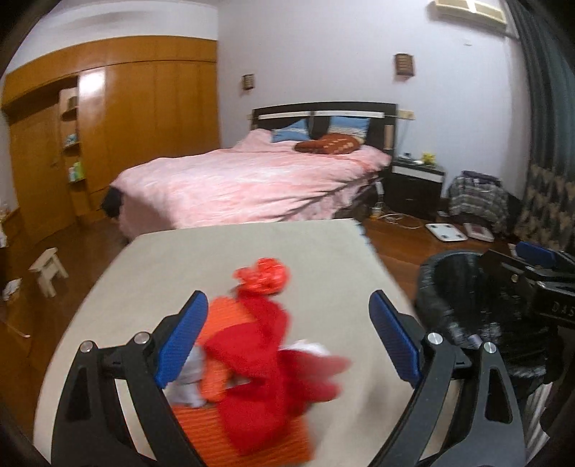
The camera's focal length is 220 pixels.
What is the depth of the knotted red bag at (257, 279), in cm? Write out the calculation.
Real size: about 7.9 cm
Edge pixels: (238, 286), (288, 269)
Size in the image = sqrt((288 - 238)^2 + (286 - 269)^2) = 53 px
Distance from the camera = focal length * real size / size in the image = 220 * 7.9 / 53 = 32.8 cm
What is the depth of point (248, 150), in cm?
217.4
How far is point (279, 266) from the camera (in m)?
0.33
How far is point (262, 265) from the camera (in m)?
0.32
